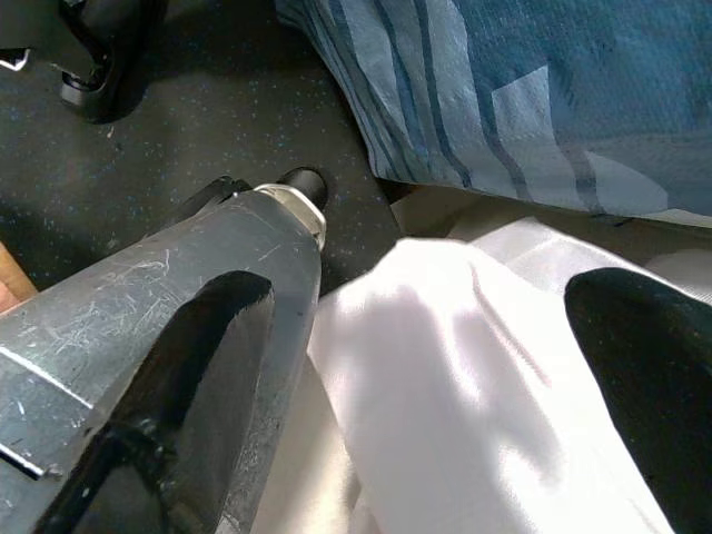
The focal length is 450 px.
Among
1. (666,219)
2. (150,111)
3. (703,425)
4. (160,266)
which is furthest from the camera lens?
(150,111)

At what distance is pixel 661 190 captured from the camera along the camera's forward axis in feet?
0.672

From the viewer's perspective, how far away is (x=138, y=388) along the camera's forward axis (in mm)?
60

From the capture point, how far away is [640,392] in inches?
3.08

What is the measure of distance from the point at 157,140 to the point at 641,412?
622 millimetres

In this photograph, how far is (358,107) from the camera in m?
0.469

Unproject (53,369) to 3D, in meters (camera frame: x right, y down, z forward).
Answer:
(-0.060, 0.022, 0.089)

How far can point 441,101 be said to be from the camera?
0.267m

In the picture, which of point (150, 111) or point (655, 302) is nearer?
point (655, 302)

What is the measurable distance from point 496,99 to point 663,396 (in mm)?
184

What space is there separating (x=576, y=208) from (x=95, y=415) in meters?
0.266

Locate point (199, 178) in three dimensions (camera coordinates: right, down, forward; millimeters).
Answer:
(-210, -112, 603)

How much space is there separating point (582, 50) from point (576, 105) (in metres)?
0.025

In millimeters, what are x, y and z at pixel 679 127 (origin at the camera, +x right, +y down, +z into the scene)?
(116, -48, 160)

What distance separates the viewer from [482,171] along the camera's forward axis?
296 mm

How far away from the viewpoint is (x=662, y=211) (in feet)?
0.726

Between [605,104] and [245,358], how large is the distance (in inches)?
6.76

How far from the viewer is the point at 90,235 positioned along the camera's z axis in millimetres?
607

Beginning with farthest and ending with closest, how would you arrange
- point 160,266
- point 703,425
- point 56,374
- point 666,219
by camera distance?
point 666,219
point 160,266
point 56,374
point 703,425

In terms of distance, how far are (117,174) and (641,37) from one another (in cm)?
60.3

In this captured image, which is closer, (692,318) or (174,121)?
(692,318)

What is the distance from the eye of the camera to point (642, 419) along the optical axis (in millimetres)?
78
